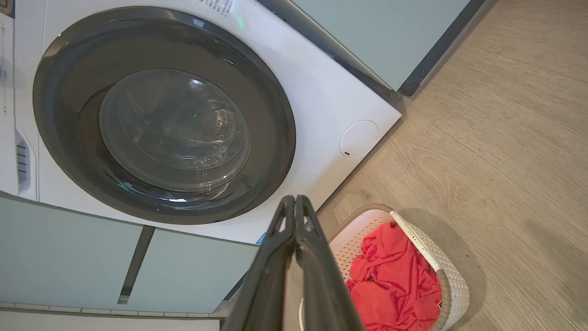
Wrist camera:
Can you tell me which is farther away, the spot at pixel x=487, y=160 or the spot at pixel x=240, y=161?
the spot at pixel x=240, y=161
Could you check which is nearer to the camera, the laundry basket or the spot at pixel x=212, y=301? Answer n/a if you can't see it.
the laundry basket
